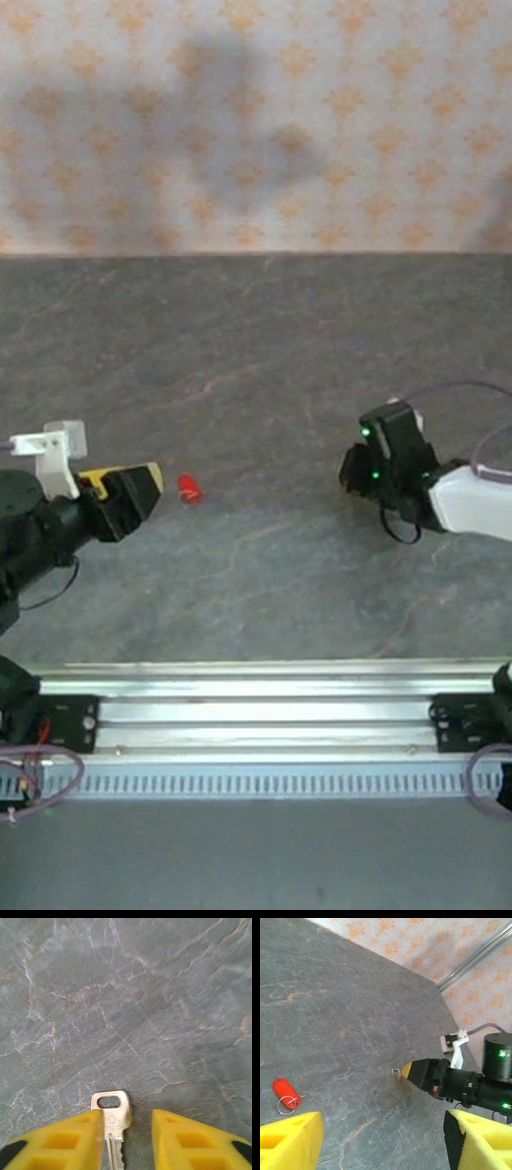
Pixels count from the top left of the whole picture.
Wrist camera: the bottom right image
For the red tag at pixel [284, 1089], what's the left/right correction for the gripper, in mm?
Left: 134 mm.

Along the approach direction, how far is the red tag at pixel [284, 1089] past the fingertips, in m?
About 0.153 m.

